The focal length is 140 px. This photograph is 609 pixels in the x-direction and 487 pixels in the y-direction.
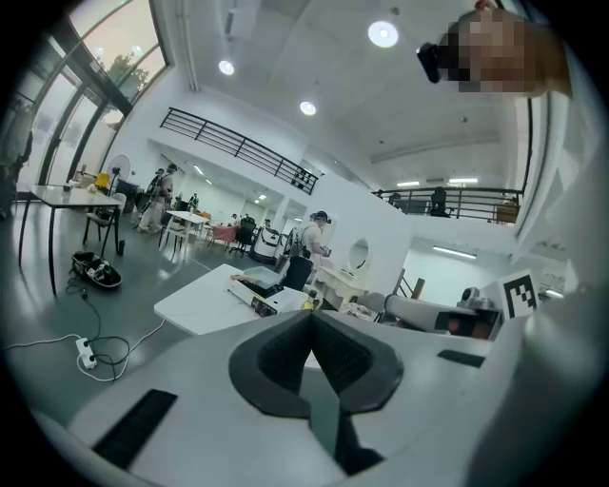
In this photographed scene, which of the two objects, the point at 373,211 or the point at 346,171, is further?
the point at 346,171

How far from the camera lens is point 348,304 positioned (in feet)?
6.028

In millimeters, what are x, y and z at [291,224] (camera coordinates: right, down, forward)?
(-617, -689, 5534)

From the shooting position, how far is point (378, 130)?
3788 millimetres

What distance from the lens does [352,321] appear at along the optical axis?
84 mm

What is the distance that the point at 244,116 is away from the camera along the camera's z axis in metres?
3.478

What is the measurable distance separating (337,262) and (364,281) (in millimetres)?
771

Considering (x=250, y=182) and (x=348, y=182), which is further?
(x=250, y=182)

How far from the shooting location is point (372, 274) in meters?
2.186

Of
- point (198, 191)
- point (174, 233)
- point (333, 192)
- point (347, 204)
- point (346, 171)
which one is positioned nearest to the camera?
point (174, 233)

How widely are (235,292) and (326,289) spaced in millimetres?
2205

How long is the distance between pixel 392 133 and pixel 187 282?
6424mm

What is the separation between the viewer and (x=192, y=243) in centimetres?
300.0

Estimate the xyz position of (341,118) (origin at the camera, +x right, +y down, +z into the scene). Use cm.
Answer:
(110.6, -407.1, 381.5)

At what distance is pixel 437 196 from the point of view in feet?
9.432

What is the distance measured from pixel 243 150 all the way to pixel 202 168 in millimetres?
1585

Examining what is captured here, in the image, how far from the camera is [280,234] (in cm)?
428.5

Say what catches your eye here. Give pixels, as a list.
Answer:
- pan (262, 277)
